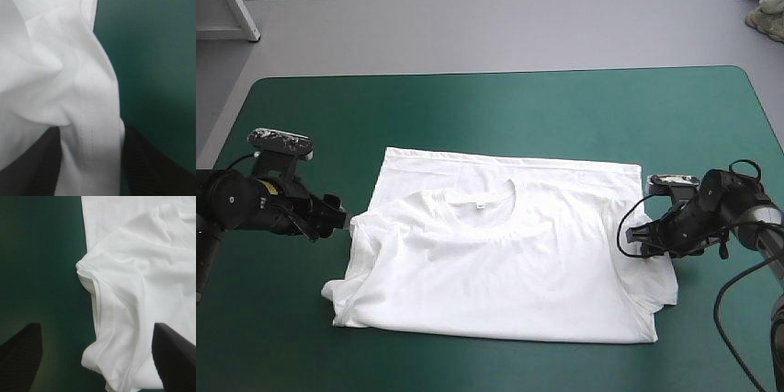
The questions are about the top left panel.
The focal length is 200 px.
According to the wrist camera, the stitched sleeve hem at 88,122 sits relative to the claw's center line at 1.3 cm up.
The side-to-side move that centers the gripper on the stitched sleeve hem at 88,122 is 0.1 cm left.
